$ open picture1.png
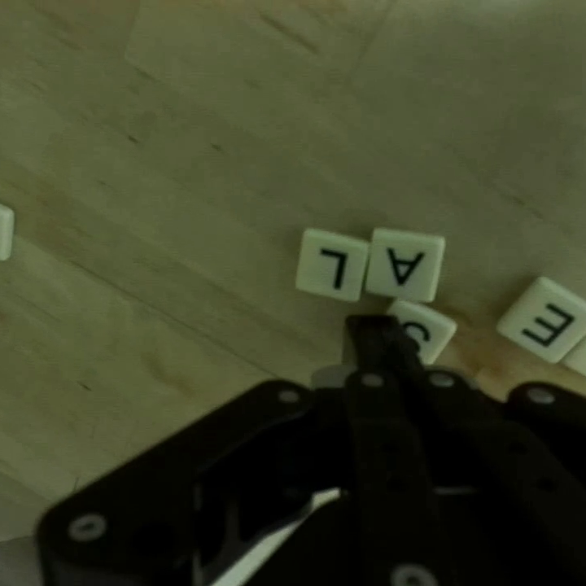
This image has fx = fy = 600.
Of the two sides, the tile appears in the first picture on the right.
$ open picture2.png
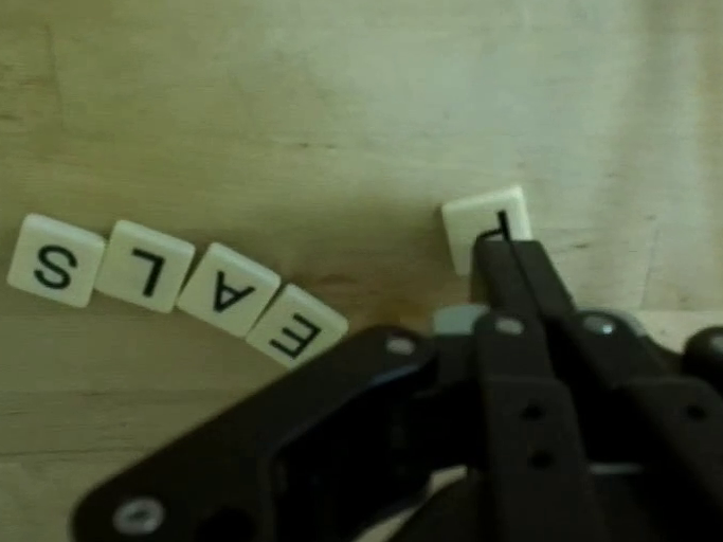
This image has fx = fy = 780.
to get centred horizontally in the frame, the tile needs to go right.
